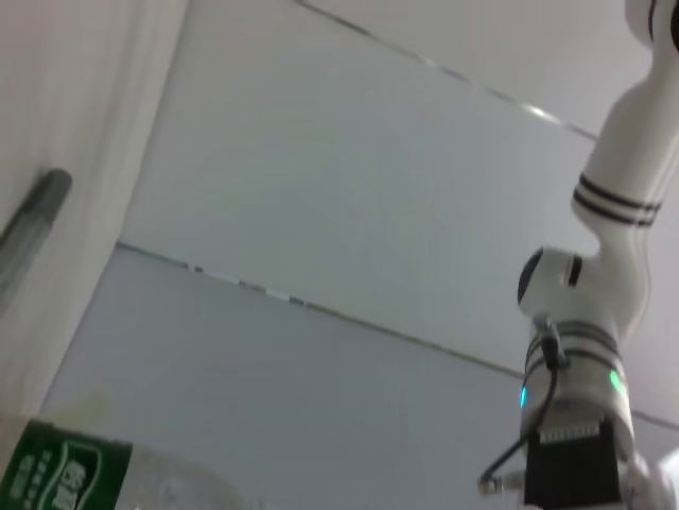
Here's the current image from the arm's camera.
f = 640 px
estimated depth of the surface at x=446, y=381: 39 inches
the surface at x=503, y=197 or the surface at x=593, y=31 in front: The surface at x=593, y=31
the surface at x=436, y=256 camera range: 37 inches
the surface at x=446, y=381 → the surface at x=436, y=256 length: 8 inches
